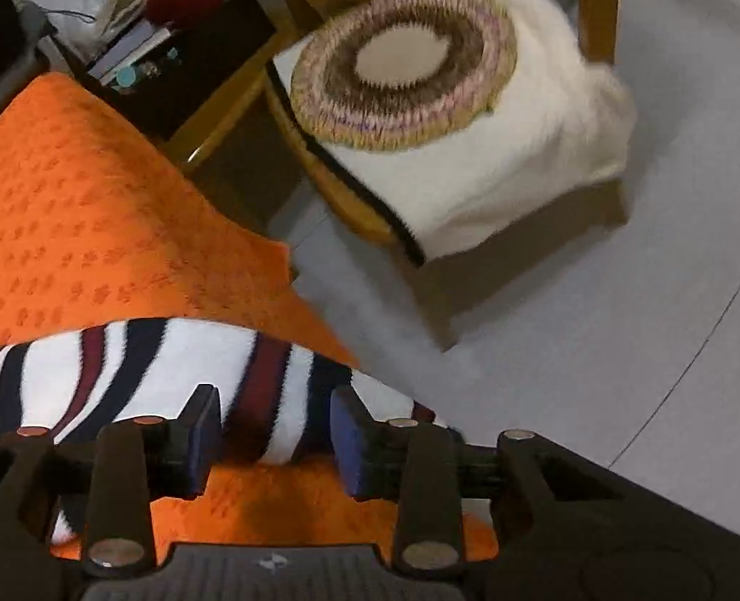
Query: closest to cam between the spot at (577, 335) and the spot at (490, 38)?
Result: the spot at (490, 38)
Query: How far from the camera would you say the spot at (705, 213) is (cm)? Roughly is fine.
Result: 90 cm
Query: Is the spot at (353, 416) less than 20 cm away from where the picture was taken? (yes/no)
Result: yes
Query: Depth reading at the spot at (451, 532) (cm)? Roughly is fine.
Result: 7 cm
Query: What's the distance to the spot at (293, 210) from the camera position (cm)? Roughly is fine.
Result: 120 cm
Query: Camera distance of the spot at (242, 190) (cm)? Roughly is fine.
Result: 100 cm
